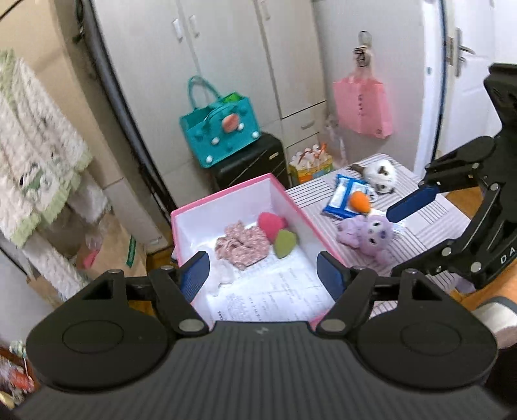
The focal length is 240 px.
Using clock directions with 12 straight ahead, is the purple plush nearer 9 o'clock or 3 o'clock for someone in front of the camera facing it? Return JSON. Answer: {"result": "9 o'clock"}
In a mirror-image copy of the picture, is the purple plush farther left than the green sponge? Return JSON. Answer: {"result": "yes"}
